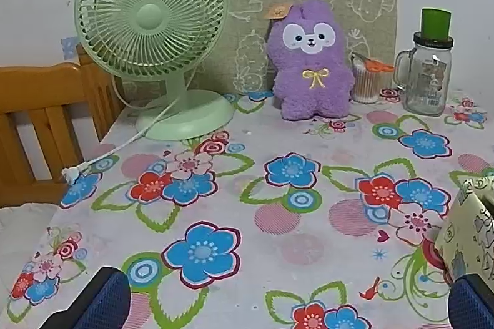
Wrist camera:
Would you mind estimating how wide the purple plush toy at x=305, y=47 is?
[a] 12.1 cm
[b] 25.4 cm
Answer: [a]
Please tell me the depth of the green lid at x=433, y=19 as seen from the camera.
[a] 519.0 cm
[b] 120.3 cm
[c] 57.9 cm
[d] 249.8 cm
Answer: [c]
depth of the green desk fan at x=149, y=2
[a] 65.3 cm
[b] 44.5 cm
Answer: [b]
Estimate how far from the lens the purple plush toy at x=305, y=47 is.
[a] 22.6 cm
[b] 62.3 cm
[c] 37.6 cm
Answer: [b]
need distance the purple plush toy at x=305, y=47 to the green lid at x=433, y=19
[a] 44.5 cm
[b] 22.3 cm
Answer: [b]
